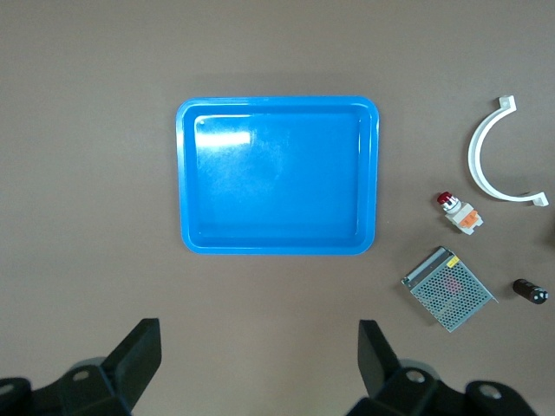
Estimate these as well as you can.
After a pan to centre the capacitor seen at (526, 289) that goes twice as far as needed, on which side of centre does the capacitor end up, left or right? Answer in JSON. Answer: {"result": "left"}
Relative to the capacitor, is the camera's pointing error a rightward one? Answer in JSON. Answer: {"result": "no"}
